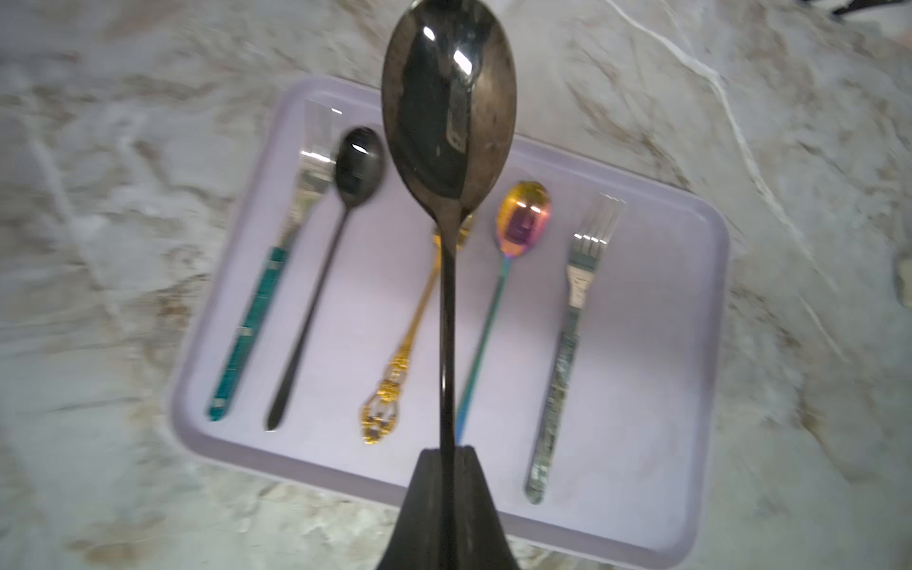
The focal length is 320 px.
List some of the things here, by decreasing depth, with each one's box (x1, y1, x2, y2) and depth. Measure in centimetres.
- teal handled fork: [525, 195, 625, 504], 26.3 cm
- teal handled fork: [208, 99, 338, 421], 24.7 cm
- teal handled fork: [455, 181, 551, 445], 24.1 cm
- light purple tray: [169, 77, 729, 569], 24.0 cm
- ornate gold spoon: [360, 216, 473, 444], 22.9 cm

